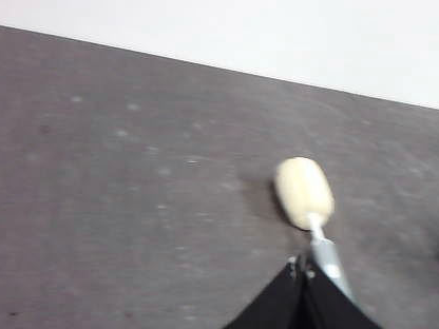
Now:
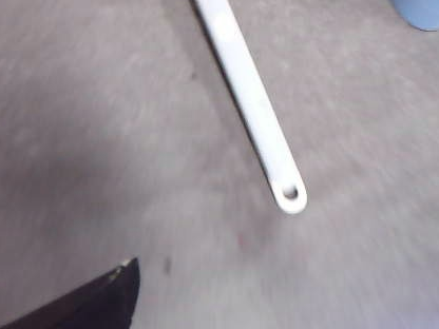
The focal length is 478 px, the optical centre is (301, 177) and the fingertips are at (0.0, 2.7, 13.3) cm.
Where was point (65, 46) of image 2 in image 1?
[227, 265]
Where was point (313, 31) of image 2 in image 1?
[393, 292]
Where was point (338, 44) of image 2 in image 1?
[412, 305]
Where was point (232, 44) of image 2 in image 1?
[338, 280]
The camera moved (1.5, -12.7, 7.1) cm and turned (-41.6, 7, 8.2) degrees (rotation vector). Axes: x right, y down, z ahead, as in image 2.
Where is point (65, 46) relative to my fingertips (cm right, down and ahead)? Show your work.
Same point in image 1: (227, 265)
Lens distortion: small
Corrected for the turn = (227, 265) rotated by (41.6, -7, -8.2) degrees = (135, -96)
Shift in y = -96 - 46 = -142 px
Pixels from centre = -96 - 177 = -273 px
Depth = (focal length × move down - pixels from centre × move ahead) / shift = (478 × (-12.7) - (-273) × 7.1) / (-142) = (-6070.6 - (-1938.3)) / (-142) = -4132.3 / (-142) = 29.1 cm
Right of the camera ≈ -14.2 cm
Down from the camera ≈ -7.9 cm
From the fingertips = (right, down, depth) - fingertips = (-14.2, -7.9, 29.1) - (0.0, 2.7, 13.3) = (-14.2, -10.6, 15.8) cm
Would closing now pinch that exact spot? no
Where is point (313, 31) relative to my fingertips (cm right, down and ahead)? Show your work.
Same point in image 1: (393, 292)
Lens distortion: small
Corrected for the turn = (393, 292) rotated by (41.6, -7, -8.2) degrees = (327, -88)
Shift in y = -88 - 31 = -119 px
Pixels from centre = -88 - 177 = -265 px
Depth = (focal length × move down - pixels from centre × move ahead) / shift = (478 × (-12.7) - (-265) × 7.1) / (-119) = (-6070.6 - (-1881.5)) / (-119) = -4189.1 / (-119) = 35.2 cm
Right of the camera = (x - centre x) × depth / focal length = (313 - 301) × 35.2 / 478 = 0.9 cm
Down from the camera = (y - centre y) × depth / focal length = (31 - 177) × 35.2 / 478 = -10.8 cm
From the fingertips = (right, down, depth) - fingertips = (0.9, -10.8, 35.2) - (0.0, 2.7, 13.3) = (0.9, -13.5, 21.9) cm
Would closing now pinch that exact spot? no
